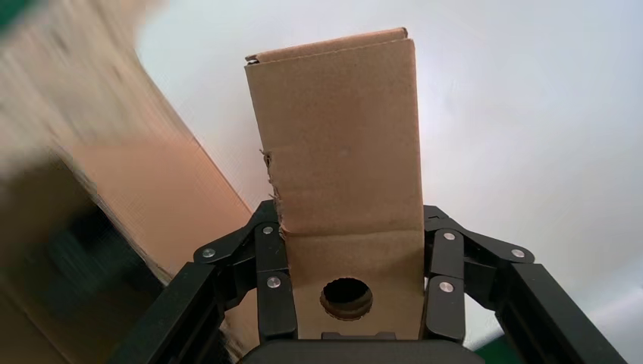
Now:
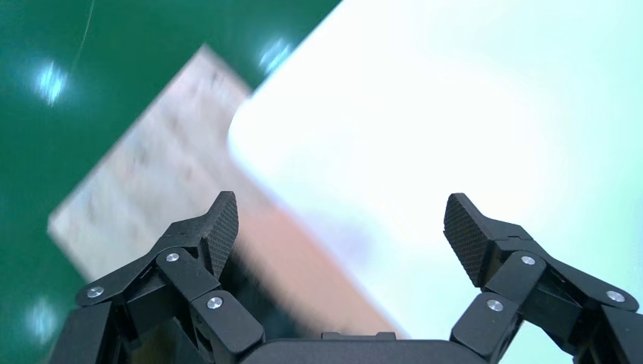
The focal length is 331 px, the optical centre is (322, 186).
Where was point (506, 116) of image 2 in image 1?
[440, 100]
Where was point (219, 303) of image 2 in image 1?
on the gripper
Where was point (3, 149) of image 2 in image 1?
out of view
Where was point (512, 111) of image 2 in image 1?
[447, 95]
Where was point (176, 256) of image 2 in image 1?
on the gripper
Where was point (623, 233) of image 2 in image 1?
[514, 230]
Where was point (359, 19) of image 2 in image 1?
out of view
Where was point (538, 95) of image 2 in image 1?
[476, 85]
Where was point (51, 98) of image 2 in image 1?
out of view
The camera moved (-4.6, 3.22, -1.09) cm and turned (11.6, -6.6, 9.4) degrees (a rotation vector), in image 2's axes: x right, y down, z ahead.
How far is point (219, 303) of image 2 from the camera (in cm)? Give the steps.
Same point in image 1: it moves with the camera, so can't triangulate
Depth ≈ 8.6 cm
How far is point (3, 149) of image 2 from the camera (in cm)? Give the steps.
Same point in image 1: out of view, so can't triangulate
Depth ≈ 41.0 cm
